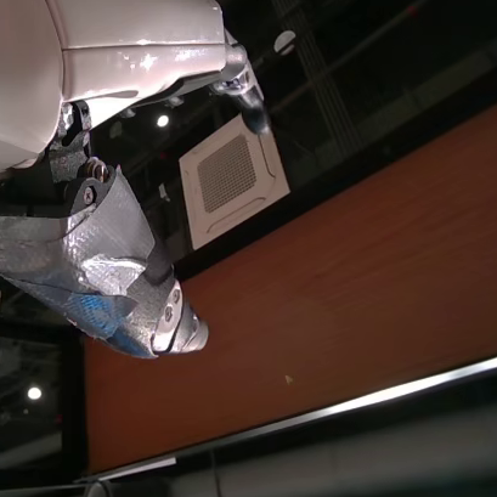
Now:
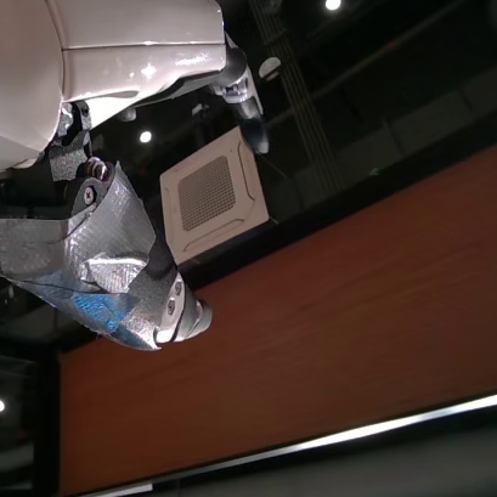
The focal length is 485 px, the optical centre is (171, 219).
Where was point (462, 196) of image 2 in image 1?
[472, 155]
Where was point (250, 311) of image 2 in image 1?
[264, 285]
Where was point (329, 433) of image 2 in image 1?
[346, 400]
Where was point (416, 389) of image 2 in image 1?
[430, 353]
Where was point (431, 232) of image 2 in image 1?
[442, 194]
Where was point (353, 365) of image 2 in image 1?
[366, 332]
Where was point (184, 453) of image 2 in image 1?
[205, 427]
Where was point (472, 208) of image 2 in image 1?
[482, 167]
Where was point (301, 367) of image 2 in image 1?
[316, 337]
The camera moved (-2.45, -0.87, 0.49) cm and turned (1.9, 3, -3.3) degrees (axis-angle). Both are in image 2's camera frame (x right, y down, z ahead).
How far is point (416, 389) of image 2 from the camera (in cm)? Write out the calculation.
In image 1: (430, 353)
Lens distortion: small
With the camera's turn undone = (430, 353) rotated by (-1.9, -3, 3.3) degrees = (392, 381)
Parallax in x = 392 - 416 = -24 px
Pixels from centre = 392 - 171 = 221 px
Depth = (focal length * move right - pixels from centre * move ahead) / parallax = (485 * (-2.45) - 221 * 0.49) / (-24) = (-1188.25 - 108.29) / (-24) = -1296.54 / (-24) = 54.0 cm
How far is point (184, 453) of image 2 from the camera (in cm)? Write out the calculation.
In image 1: (205, 427)
Lens distortion: small
With the camera's turn undone = (205, 427) rotated by (-1.9, -3, 3.3) degrees = (167, 447)
Parallax in x = 167 - 184 = -17 px
Pixels from centre = 167 - 171 = -4 px
Depth = (focal length * move right - pixels from centre * move ahead) / parallax = (485 * (-2.45) - (-4) * 0.49) / (-17) = (-1188.25 - (-1.96)) / (-17) = -1186.29 / (-17) = 69.8 cm
